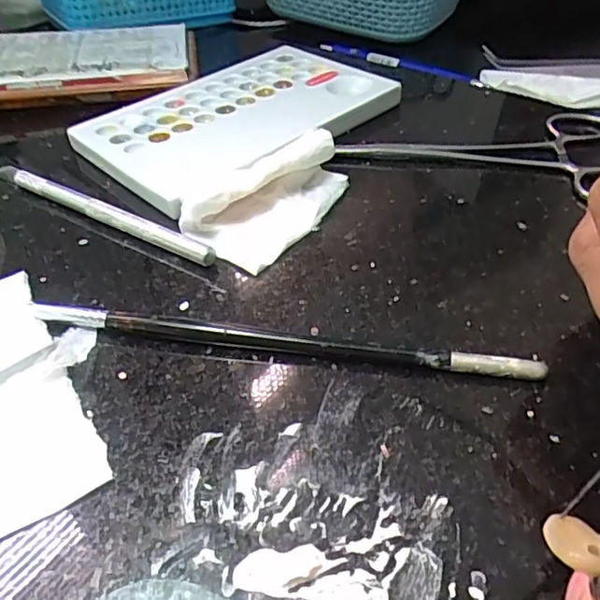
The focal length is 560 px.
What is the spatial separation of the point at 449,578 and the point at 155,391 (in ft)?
0.320

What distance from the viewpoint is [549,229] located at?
8.85 inches

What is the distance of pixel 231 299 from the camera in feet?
0.666

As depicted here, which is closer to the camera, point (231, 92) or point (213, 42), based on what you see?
point (231, 92)

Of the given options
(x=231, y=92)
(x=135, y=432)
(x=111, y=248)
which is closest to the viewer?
(x=135, y=432)

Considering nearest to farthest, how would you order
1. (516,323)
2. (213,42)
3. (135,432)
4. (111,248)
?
(135,432)
(516,323)
(111,248)
(213,42)

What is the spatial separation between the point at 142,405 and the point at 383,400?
73 millimetres

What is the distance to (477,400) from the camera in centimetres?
16.7

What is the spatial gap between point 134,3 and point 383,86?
0.215 metres

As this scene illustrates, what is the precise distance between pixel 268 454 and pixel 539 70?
1.126ft

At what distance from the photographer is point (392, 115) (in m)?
0.312

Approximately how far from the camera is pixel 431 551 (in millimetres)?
136

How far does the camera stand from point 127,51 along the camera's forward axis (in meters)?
0.352

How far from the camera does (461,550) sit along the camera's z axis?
0.135 m

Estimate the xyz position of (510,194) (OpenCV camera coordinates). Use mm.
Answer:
(92, -46, 245)

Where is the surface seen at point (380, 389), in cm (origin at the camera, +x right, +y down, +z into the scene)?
(2.5, 2.7, 17.1)

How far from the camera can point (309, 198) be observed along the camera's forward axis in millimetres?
247

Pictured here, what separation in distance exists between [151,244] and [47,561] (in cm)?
12.3

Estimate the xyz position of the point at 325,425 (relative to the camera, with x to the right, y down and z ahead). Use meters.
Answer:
(0.007, 0.036, 0.162)

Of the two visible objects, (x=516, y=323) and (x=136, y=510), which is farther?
(x=516, y=323)

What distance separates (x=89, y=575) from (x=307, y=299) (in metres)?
0.108

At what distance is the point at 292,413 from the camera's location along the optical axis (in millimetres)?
166
